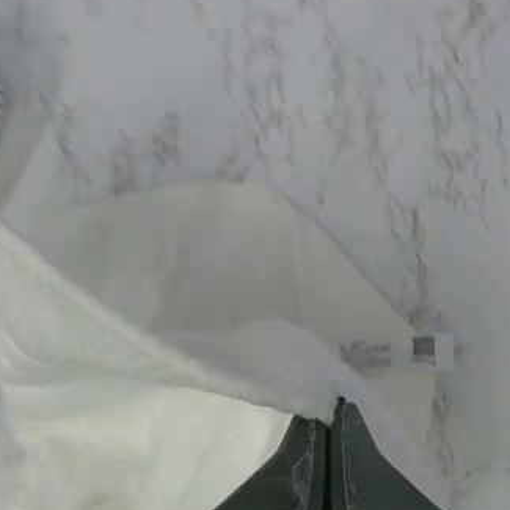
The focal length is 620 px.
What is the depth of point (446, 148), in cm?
46.3
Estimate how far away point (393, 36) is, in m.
0.50
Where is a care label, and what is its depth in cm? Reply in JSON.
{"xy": [400, 352], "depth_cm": 43.3}
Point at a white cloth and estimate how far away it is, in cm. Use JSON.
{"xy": [206, 265], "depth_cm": 48.2}
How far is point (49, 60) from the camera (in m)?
0.57
